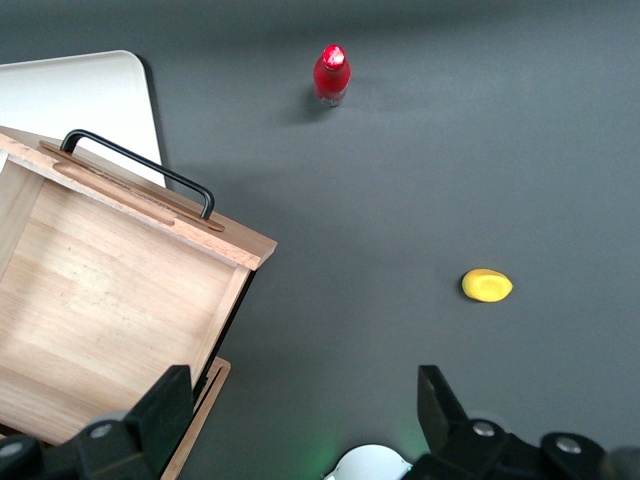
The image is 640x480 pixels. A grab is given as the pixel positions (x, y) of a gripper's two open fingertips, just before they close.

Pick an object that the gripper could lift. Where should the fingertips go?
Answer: [[314, 57], [354, 68]]

